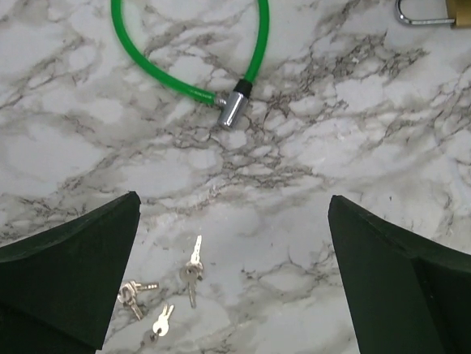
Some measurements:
(1) Would the right arm have the shorter reach to the brass padlock, if arms stood at the photo's left and right edges?
Options: yes | no
Solution: yes
(2) Explaining to a person looking back at the camera: is the brass padlock on their left or right relative to the key at 160,325?
Options: right | left
Solution: left
(3) If a rail moved the gripper sideways until it reached the key at 160,325, would it carry the gripper left or right in the camera image?
Options: right | left
Solution: left
